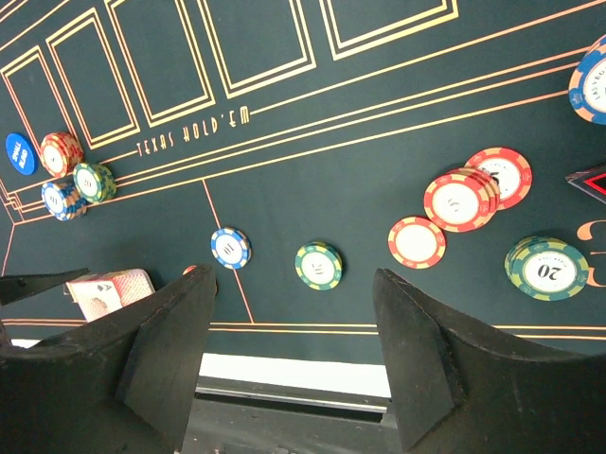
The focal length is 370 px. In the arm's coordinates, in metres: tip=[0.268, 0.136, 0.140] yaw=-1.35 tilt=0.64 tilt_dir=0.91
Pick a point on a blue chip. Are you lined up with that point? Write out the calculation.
Blue chip: pixel (22, 155)
Going straight down, the gripper lands at: (379, 186)
Offset right in the image ≈ -0.416 m
Offset up in the image ≈ -0.014 m (measured parallel to the ground, though from here the point appears above the landing spot)
Image right, in the arm's axes = (cos(yaw), sin(yaw)) = (cos(-1.35), sin(-1.35)) = (0.219, -0.976)
Image up, in the arm's axes = (-sin(yaw), cos(yaw)) = (0.976, 0.219)
Move = offset right × image right + offset up × image up = -0.416 × (0.219, -0.976) + (-0.014) × (0.976, 0.219) = (-0.105, 0.403) m
New position = tip + move = (0.268, 0.136) + (-0.105, 0.403) = (0.163, 0.539) m
Distance to move = √((-0.105)² + 0.403²) = 0.416 m
Lined up (within 0.02 m)? 0.416 ≥ 0.02, so no
